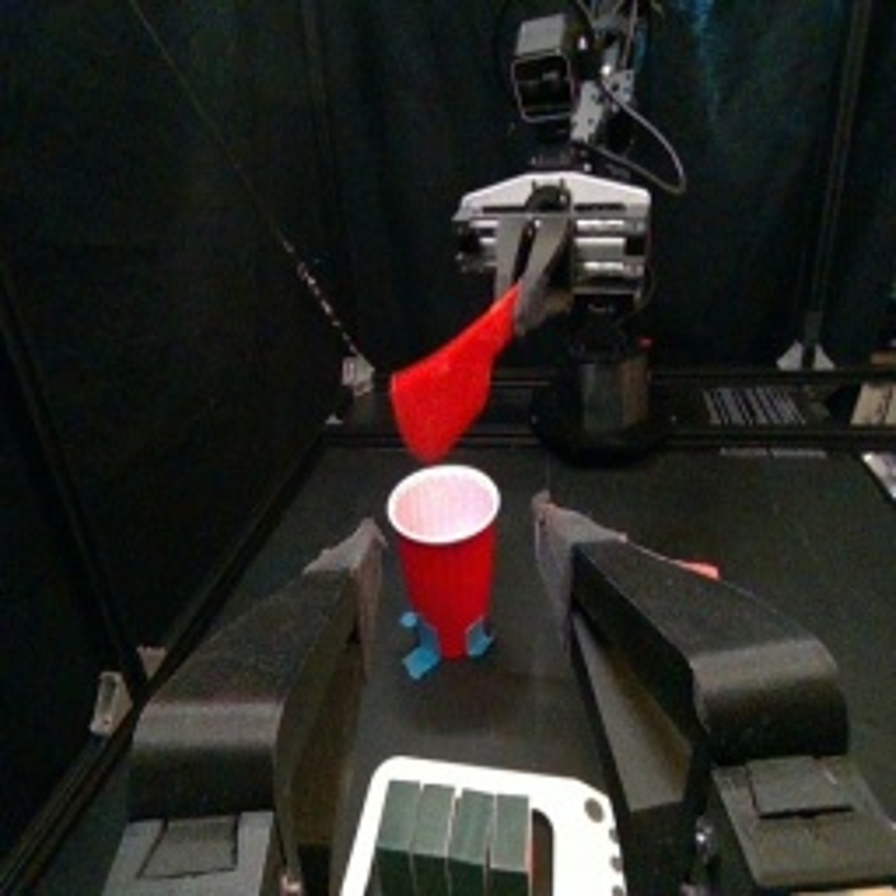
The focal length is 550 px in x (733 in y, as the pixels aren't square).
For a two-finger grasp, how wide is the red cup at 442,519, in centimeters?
7.5
